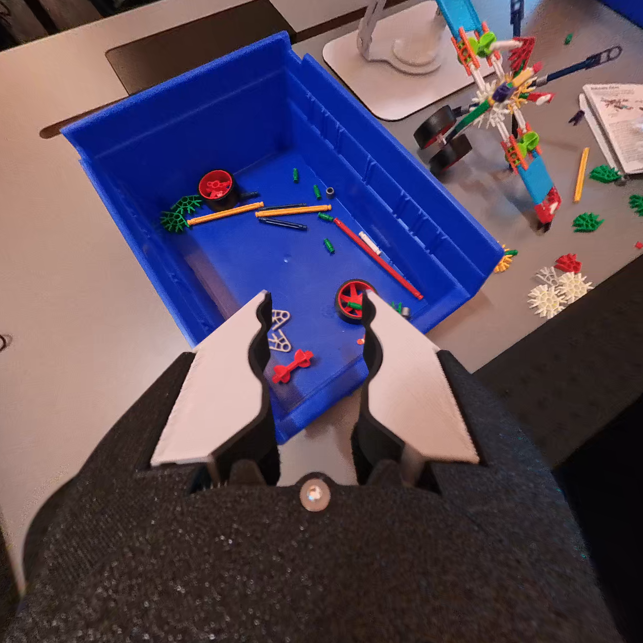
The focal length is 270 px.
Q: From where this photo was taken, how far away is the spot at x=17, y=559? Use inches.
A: ~8.5 inches
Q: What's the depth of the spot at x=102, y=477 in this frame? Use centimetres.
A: ~5.8 centimetres
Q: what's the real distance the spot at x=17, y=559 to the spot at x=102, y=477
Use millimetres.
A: ~297 millimetres
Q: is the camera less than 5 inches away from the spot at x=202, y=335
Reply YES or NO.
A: NO
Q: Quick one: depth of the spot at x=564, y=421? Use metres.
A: ~0.242 metres
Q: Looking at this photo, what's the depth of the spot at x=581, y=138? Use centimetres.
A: ~35.7 centimetres
